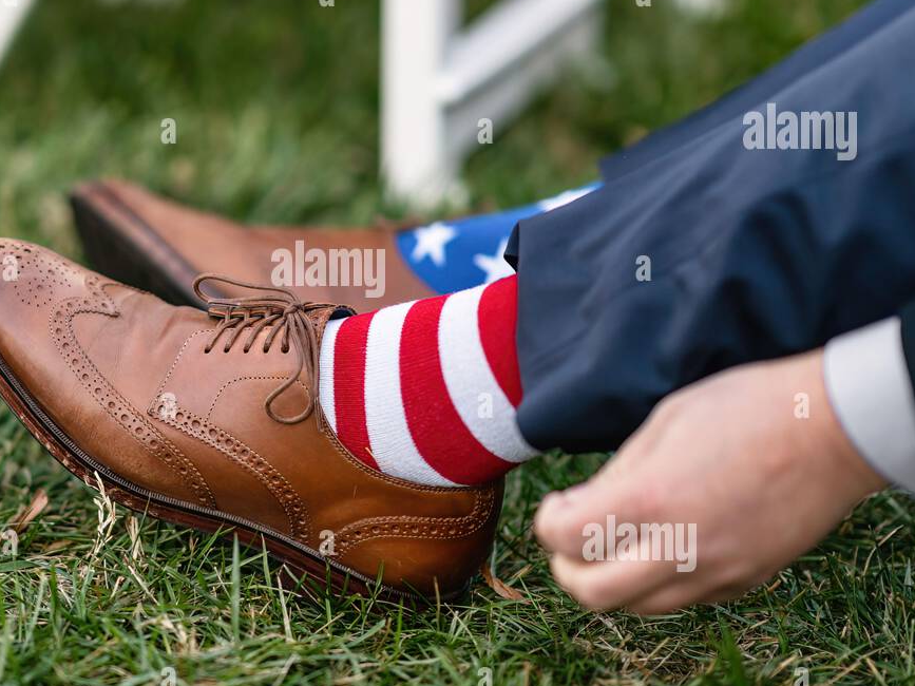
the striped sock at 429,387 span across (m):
0.088
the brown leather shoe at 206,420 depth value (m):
0.962
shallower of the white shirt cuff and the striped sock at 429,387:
white shirt cuff
